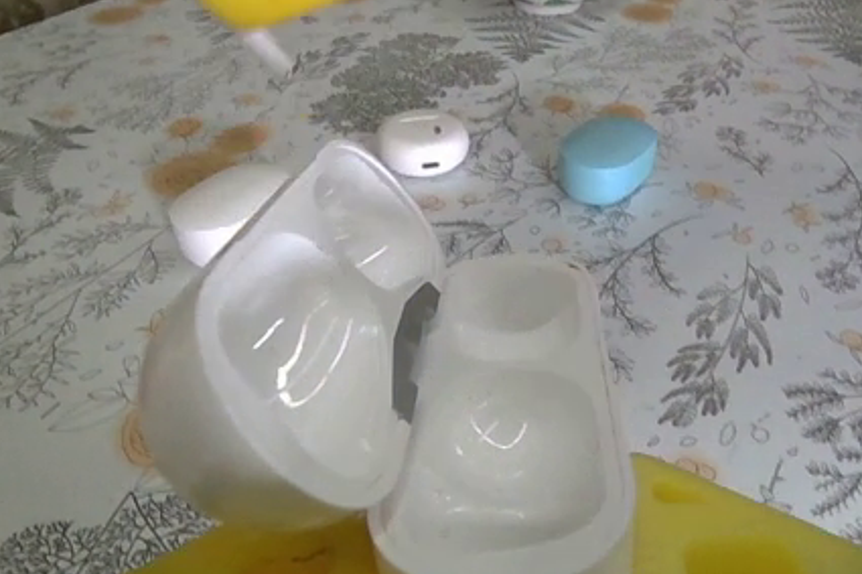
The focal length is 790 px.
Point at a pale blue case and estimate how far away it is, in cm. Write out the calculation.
Location: (607, 159)
Opposite edges: (558, 161), (654, 161)
Size in pixels = 654 − 558 = 96 px
Physical size ≈ 4.8 cm
Distance = focal length × physical size / size in pixels = 790 × 4.8 / 96 = 39.5 cm
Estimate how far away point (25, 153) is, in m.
0.433
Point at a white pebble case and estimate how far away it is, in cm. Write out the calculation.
Location: (424, 145)
Opposite edges: (378, 144), (469, 144)
Size in pixels = 469 − 378 = 91 px
Physical size ≈ 4.7 cm
Distance = focal length × physical size / size in pixels = 790 × 4.7 / 91 = 40.8 cm
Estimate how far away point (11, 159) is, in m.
0.427
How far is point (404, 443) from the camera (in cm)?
6.1
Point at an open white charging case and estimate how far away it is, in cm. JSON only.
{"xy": [506, 477], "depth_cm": 6.0}
